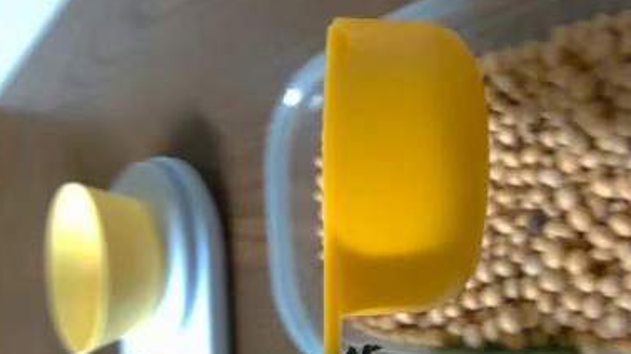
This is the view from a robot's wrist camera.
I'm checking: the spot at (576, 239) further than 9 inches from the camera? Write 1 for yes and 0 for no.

0

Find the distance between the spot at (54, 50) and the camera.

About 28.4 inches

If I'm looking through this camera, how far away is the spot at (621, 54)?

About 5.7 inches

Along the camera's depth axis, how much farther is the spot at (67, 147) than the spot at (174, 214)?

About 11.8 inches

